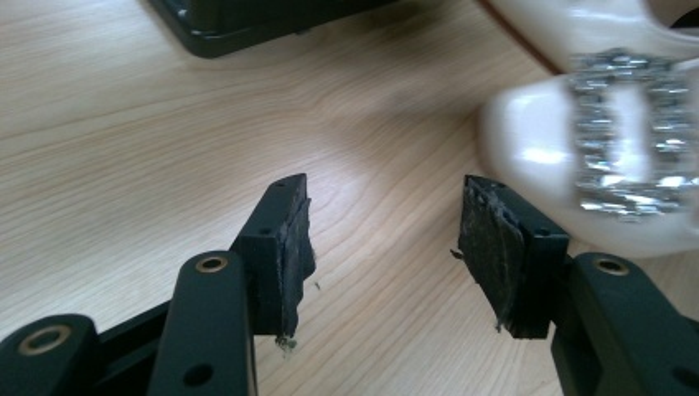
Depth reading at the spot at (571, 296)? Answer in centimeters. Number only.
7.1
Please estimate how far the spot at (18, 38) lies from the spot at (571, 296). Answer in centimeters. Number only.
22.7
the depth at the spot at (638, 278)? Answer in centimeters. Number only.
6.4
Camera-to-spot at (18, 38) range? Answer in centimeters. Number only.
15.7
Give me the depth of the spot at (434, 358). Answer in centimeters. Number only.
15.9
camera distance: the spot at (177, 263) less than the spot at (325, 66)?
Yes.
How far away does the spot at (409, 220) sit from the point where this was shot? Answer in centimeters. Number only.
18.6
